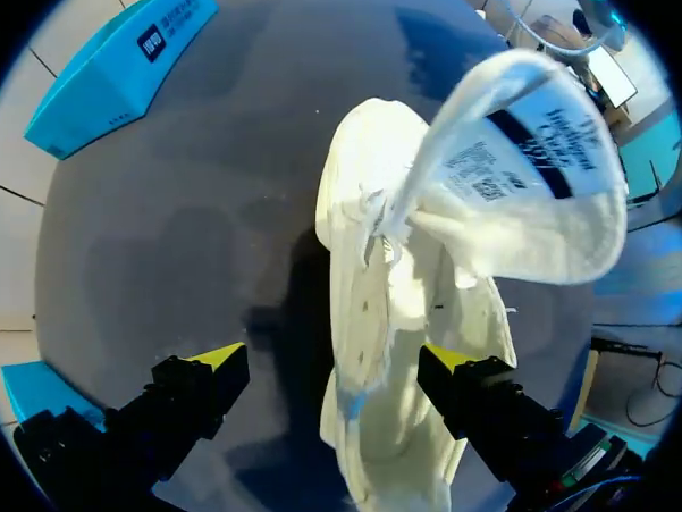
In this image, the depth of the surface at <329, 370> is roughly 6.9 in.
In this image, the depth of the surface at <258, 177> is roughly 7.6 in.
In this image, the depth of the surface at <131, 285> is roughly 6.8 in.
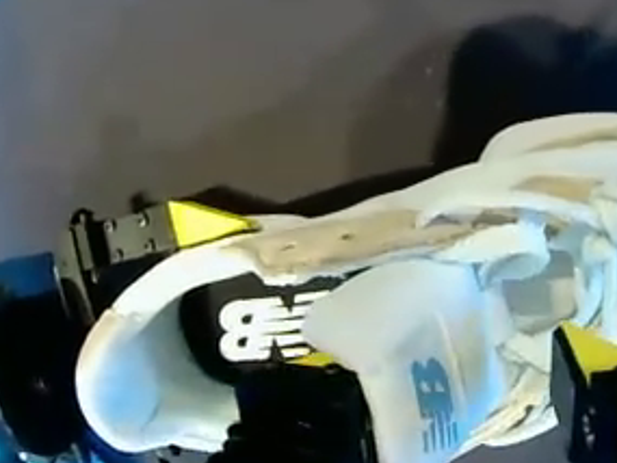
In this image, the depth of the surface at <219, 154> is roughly 9.3 in.
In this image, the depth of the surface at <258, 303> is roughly 8.0 in.
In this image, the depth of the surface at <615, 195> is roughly 4.3 in.
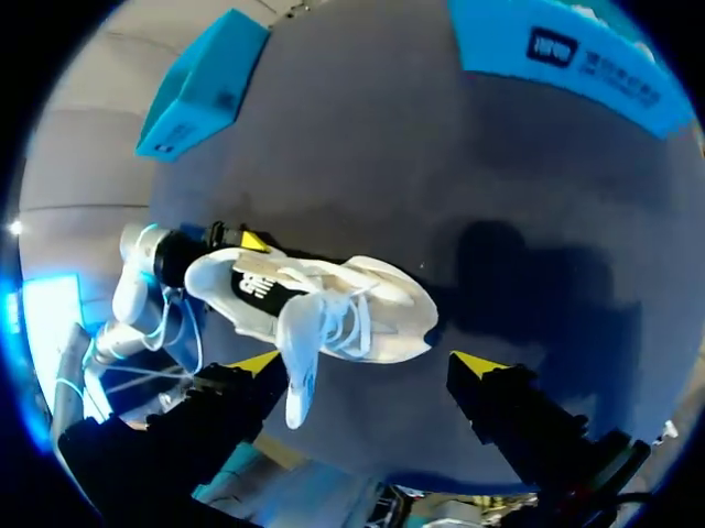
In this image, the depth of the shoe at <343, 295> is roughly 7.2 in.
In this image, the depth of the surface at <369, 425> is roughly 11.1 in.
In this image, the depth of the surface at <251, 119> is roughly 12.3 in.
